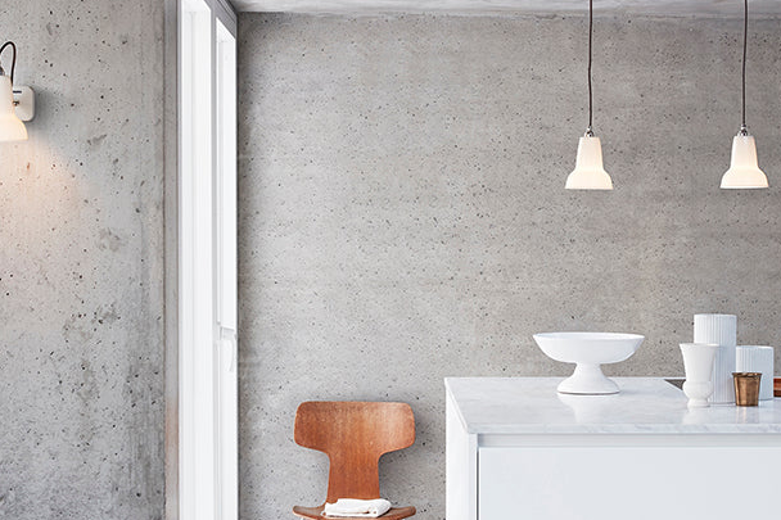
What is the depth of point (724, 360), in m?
3.32
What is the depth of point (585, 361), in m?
3.38
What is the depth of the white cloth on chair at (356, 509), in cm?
437.5
